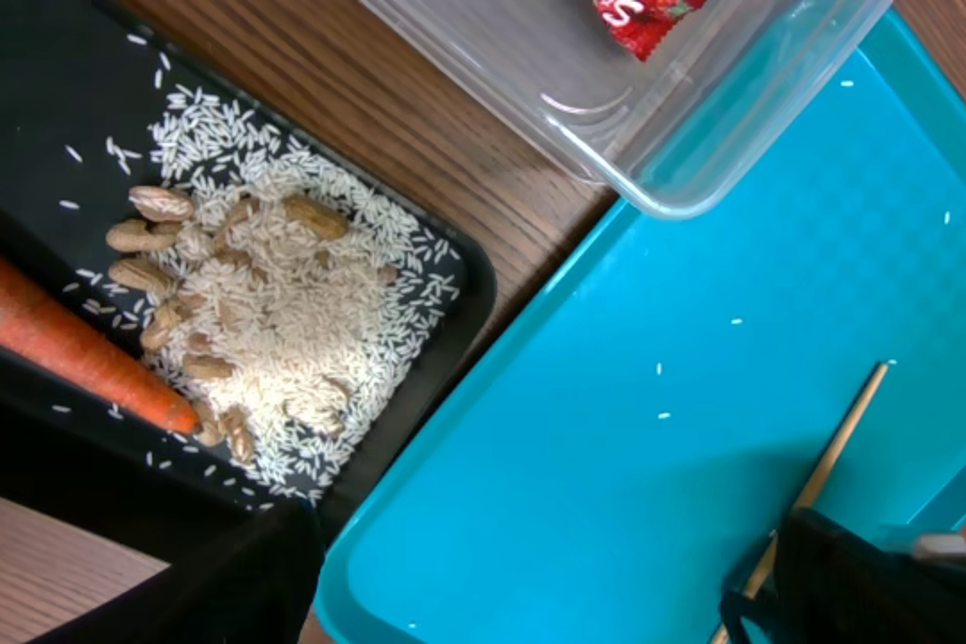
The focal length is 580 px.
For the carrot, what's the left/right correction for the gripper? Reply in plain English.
In the left-right direction, the carrot is displaced from the claw by 204 mm left.
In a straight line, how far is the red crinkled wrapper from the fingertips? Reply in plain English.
The straight-line distance between the gripper tips and the red crinkled wrapper is 207 mm.
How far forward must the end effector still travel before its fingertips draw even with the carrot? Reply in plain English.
The carrot lies ahead of the gripper tips, along the gripper axis, by 130 mm.
